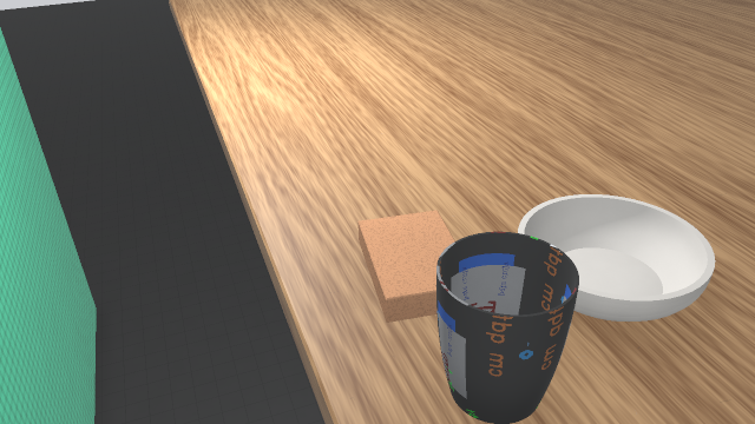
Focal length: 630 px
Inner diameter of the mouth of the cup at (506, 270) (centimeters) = 7 cm
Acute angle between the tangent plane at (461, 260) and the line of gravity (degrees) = 2 degrees
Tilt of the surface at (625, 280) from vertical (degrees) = 90 degrees
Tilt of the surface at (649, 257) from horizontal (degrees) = 33 degrees
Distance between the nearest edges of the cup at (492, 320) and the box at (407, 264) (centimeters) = 4 cm
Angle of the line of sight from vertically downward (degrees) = 58 degrees
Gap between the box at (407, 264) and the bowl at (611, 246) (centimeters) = 3 cm
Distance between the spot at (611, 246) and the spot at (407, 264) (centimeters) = 15 cm
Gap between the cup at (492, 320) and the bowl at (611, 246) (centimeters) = 3 cm
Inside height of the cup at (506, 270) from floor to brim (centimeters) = 8 cm
